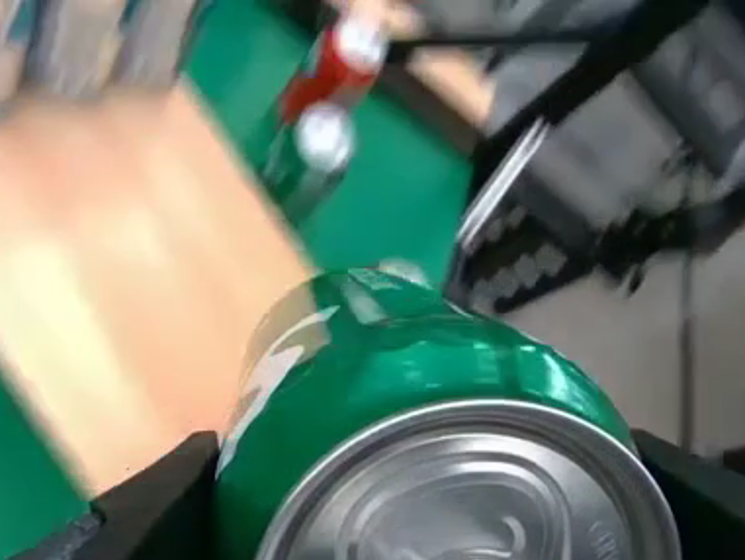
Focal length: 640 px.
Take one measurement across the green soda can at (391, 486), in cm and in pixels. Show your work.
Actual size ~ 5.4 cm
Endpoints: (218, 486), (657, 486)
Size in pixels = 657 - 218 = 439 px
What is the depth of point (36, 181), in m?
0.35
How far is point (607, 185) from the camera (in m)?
2.67
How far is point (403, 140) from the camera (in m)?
0.76
